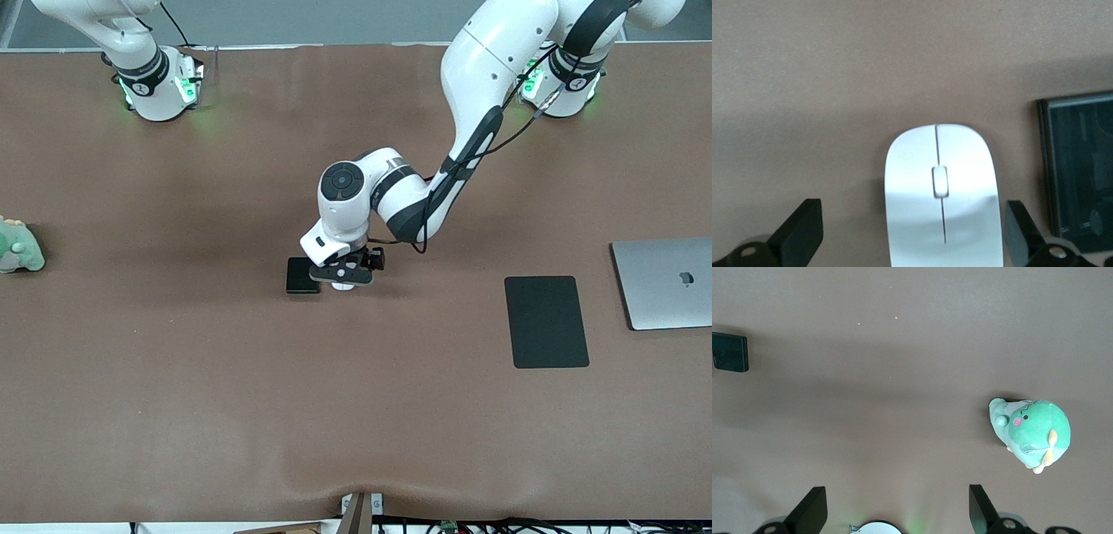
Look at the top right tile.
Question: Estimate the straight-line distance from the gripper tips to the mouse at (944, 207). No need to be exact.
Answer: 0.02 m.

